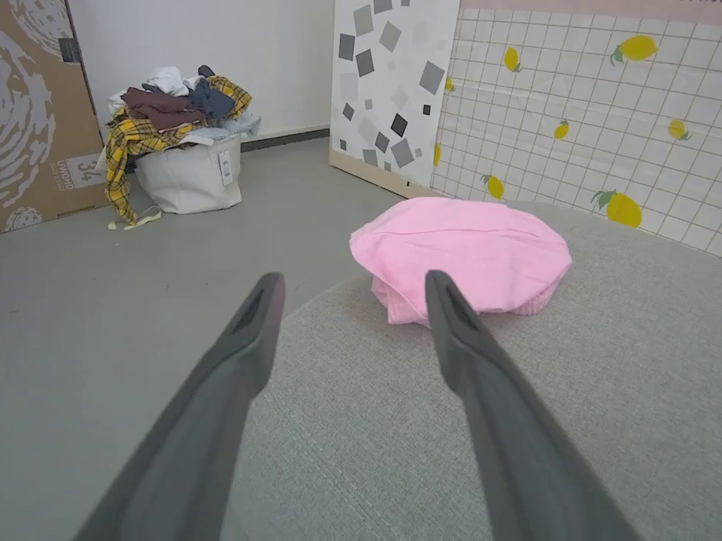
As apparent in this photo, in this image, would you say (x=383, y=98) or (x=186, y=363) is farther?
(x=383, y=98)

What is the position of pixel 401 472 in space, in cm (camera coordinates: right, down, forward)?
(2.4, 12.0, 22.2)

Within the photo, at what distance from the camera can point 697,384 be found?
27.1cm

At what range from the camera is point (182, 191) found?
1.181 m

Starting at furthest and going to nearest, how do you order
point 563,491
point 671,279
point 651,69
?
point 651,69, point 671,279, point 563,491

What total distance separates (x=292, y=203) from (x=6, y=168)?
877 millimetres

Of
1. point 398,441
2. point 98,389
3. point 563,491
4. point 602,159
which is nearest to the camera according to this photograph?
point 563,491

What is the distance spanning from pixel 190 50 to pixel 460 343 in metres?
1.715

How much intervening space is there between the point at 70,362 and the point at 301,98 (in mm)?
1554

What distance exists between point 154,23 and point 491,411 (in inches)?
66.67

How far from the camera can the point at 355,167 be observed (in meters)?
1.529

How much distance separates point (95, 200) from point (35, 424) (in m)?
0.864

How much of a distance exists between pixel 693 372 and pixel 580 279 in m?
0.122

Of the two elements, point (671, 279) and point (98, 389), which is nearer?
point (671, 279)

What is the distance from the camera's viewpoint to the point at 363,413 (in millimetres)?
252

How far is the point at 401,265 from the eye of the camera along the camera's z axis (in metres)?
0.289

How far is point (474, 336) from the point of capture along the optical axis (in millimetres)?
94

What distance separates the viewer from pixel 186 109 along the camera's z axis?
1021 millimetres

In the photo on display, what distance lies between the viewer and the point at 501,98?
3.346ft

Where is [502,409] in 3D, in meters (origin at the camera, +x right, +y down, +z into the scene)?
(0.028, 0.028, 0.076)

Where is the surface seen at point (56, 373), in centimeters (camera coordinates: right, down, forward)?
(-60.5, 20.7, 68.6)

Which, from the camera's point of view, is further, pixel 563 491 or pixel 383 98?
pixel 383 98

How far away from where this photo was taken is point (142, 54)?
4.173 ft
